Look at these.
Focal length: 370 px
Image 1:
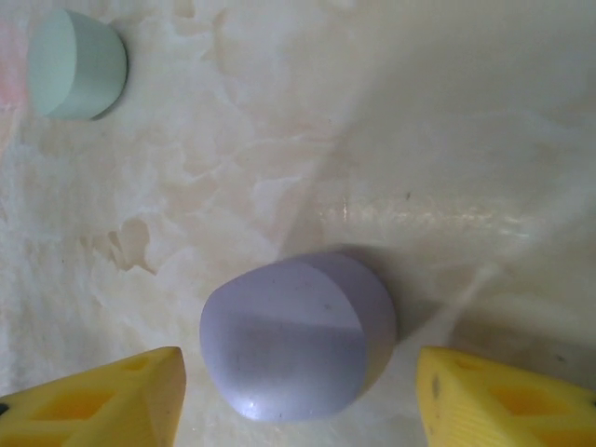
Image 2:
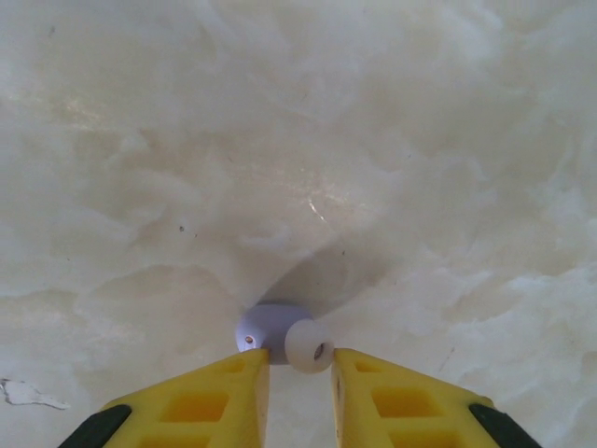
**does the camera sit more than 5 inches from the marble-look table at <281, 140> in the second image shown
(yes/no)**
No.

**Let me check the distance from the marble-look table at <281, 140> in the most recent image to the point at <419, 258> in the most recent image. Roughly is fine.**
Roughly 2 inches.

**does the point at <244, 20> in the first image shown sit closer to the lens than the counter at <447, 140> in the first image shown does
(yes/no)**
No.

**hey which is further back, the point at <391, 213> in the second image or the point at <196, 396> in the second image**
It's the point at <391, 213> in the second image.

